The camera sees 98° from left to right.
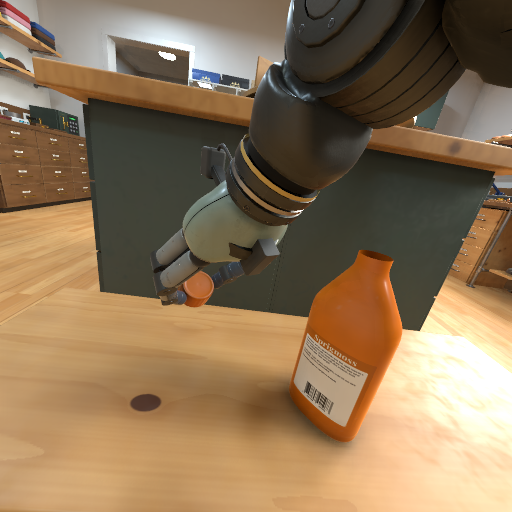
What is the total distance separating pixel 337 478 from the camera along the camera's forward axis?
239 millimetres

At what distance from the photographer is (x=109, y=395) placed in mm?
284

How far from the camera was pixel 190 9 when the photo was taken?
9.119 ft

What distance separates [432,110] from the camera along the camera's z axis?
9.599 feet

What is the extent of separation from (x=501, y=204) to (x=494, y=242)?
0.370m

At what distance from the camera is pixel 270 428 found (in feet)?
0.908

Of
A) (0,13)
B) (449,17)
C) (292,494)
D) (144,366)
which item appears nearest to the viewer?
(449,17)

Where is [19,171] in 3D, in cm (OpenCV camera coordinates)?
(-244.0, -87.2, 226.7)

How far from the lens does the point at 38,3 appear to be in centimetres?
273.6

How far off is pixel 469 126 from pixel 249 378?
4752 millimetres

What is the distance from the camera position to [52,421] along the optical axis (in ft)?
0.812

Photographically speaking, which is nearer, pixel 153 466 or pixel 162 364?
pixel 153 466

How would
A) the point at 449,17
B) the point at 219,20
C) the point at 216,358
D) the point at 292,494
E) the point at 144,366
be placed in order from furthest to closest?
the point at 219,20, the point at 216,358, the point at 144,366, the point at 292,494, the point at 449,17

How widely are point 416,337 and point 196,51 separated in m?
3.957

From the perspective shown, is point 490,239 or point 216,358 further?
point 490,239

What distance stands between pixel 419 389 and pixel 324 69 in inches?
19.08

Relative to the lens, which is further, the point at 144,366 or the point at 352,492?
the point at 144,366

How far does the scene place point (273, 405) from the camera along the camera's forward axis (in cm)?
30.5

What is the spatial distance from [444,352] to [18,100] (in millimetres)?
4506

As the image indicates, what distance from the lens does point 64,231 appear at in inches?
79.67

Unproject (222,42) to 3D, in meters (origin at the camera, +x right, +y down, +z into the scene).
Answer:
(-0.442, -2.815, 2.897)

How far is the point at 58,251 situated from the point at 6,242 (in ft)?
1.303

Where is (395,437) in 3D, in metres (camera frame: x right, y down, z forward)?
(0.184, 0.240, 0.290)
